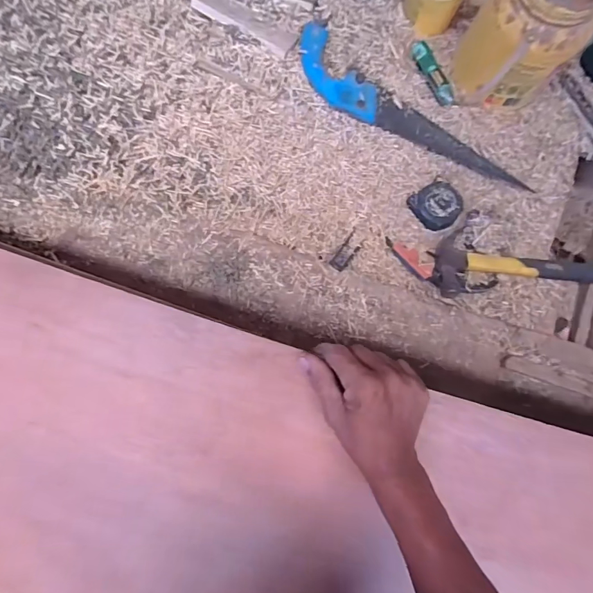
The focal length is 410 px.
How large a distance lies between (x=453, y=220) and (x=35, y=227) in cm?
71.5

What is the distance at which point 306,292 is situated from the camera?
0.687m

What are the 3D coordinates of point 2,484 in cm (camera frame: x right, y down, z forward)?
(-38.4, 24.6, 50.7)

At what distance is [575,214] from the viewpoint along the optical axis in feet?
3.327

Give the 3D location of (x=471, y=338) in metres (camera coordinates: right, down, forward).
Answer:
(0.285, 0.070, 0.679)

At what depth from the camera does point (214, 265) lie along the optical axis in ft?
2.245

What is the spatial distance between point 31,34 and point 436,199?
75.6 centimetres

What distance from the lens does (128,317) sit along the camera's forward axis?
0.446 m

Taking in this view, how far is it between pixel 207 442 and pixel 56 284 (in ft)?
0.824

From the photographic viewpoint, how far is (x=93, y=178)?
27.17 inches

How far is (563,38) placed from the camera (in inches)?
23.43

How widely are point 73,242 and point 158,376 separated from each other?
14.21 inches

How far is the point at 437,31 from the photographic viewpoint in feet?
2.370

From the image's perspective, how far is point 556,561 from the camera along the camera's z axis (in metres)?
0.510

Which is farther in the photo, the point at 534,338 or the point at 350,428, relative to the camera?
the point at 534,338

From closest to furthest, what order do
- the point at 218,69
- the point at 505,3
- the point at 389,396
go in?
the point at 389,396 → the point at 505,3 → the point at 218,69

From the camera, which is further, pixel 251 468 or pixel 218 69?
pixel 218 69

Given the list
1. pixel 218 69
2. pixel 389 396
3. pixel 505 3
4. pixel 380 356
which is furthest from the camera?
pixel 218 69

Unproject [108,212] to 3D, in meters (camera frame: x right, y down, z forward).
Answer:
(-0.328, -0.145, 0.693)

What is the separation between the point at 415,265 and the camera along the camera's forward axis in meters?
0.705

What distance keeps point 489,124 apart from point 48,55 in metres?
0.777

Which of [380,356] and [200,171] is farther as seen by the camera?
[200,171]

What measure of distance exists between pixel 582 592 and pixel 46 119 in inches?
40.55
